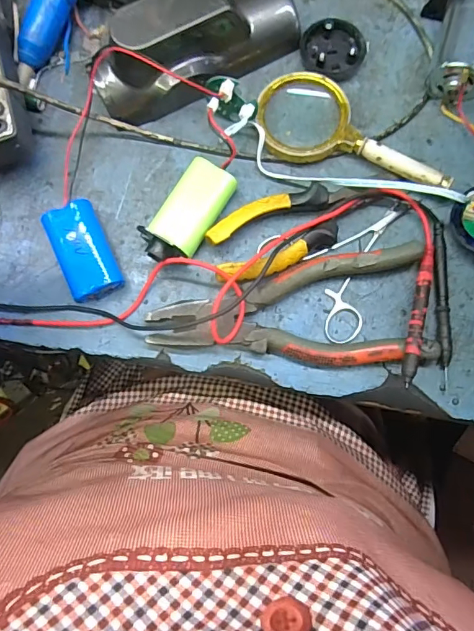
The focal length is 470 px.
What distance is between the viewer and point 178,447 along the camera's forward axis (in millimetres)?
295

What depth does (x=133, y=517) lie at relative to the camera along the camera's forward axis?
0.682 ft

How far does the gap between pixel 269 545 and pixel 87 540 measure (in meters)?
0.074

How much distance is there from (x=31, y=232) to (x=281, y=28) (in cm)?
23.8

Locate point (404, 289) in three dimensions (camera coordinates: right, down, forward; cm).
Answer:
(11.9, -1.9, 33.4)

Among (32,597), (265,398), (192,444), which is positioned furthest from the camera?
(265,398)

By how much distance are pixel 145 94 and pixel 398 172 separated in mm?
188

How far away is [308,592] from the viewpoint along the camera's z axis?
16.8 cm

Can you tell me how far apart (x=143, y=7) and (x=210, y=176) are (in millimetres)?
119

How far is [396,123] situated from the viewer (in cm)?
35.0

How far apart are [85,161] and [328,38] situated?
0.210 meters

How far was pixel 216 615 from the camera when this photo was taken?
0.543 feet

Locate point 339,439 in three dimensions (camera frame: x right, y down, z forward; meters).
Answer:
(0.080, 0.097, 0.365)

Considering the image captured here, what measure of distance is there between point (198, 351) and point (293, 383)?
0.230ft

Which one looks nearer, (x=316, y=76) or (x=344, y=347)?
(x=344, y=347)

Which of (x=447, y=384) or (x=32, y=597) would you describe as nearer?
(x=32, y=597)

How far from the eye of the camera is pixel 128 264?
0.339 meters

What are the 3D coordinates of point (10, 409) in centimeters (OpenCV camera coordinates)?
(-54.2, 22.5, 112.3)

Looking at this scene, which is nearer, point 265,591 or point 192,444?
point 265,591

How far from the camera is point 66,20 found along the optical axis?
1.176 feet

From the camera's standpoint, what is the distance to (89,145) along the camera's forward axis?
353mm

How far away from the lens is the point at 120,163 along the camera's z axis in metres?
0.352

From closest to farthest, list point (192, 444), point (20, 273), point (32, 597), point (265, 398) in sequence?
point (32, 597) < point (192, 444) < point (20, 273) < point (265, 398)
